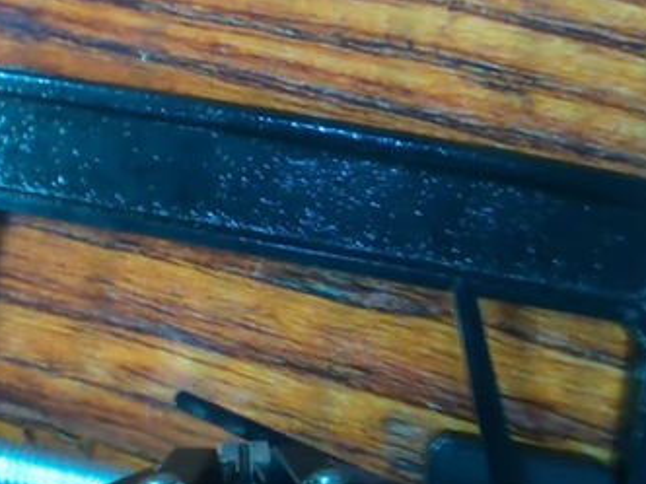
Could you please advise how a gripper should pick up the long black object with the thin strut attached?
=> Grip it gently across its wide bar rather than by the thin strut, and lift it slowly.
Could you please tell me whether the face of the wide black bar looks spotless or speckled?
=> Speckled with pale flecks
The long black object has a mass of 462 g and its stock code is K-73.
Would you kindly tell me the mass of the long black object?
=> The long black object has a mass of 462 g.
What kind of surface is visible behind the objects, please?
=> A brown wood-grain surface
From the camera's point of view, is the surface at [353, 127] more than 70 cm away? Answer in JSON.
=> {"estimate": false}
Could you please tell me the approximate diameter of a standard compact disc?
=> About 12 cm
